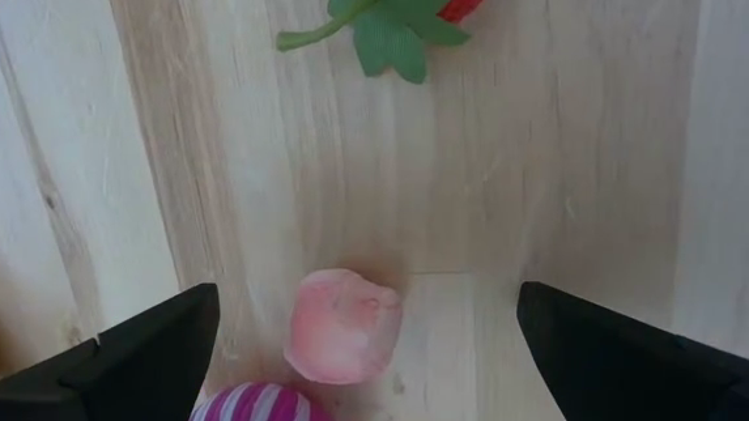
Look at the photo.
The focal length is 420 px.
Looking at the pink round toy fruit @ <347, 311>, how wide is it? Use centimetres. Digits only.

2.8

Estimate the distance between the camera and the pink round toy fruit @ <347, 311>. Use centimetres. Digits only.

10.7

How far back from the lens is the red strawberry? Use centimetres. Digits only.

9.1

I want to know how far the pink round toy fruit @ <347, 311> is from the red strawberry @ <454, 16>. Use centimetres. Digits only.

7.2

